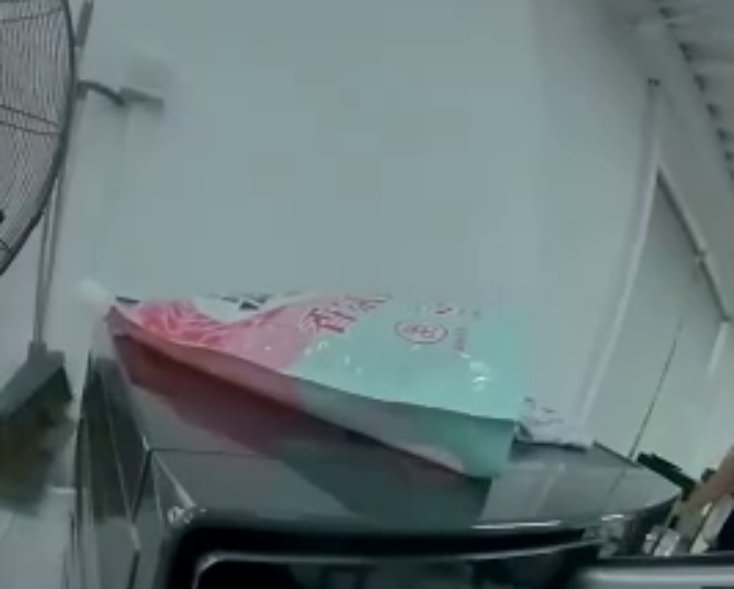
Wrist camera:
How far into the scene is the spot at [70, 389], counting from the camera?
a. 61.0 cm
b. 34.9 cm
a.
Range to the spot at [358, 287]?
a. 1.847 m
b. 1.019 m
b.
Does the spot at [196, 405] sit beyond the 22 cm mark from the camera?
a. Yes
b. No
b.
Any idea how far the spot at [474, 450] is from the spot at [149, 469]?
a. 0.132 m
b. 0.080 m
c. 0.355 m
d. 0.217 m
a.
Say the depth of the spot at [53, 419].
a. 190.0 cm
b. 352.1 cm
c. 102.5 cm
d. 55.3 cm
d.
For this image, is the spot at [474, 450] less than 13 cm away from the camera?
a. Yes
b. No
b.
